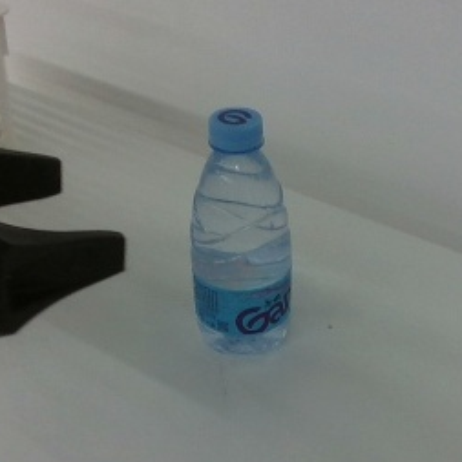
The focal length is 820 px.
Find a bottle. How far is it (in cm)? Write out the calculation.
Pixel: (241, 241)
Opposite edges: (233, 108), (246, 352)
Size in pixels = sqrt((246 - 233)^2 + (352 - 108)^2) = 244 px
Physical size: about 16.4 cm
Distance from the camera = focal length * physical size / size in pixels = 820 * 16.4 / 244 = 55.1 cm
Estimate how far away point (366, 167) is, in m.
0.741
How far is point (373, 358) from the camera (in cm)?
56.7
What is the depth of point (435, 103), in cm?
66.9
